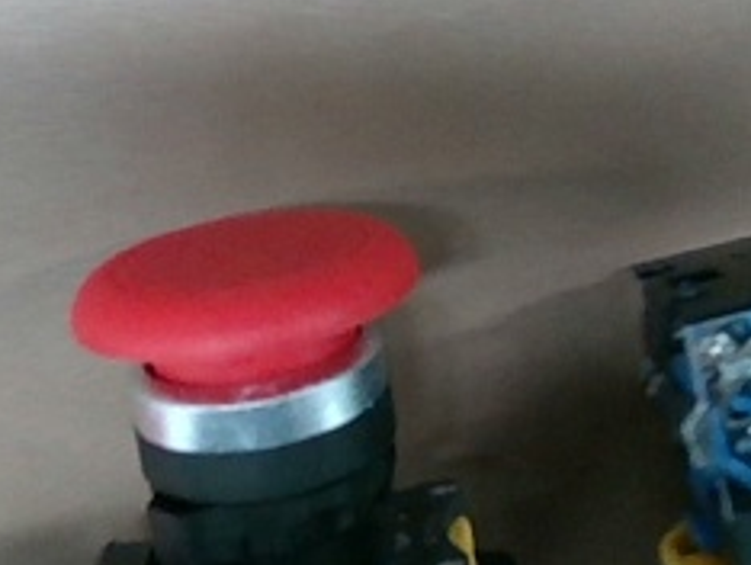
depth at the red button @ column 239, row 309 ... 13.6 cm
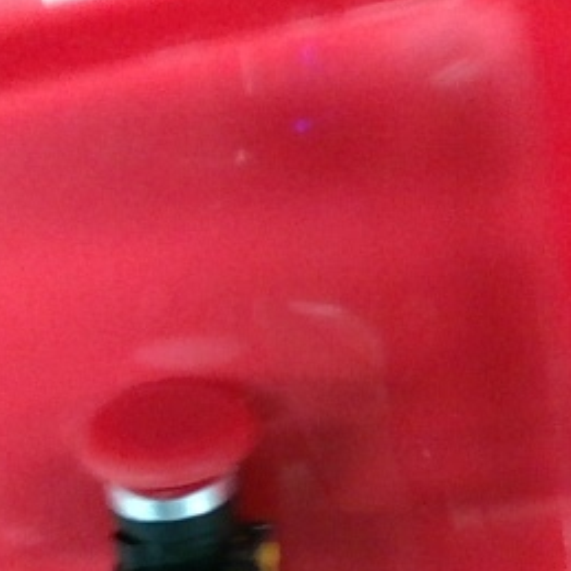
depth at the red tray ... 19.0 cm
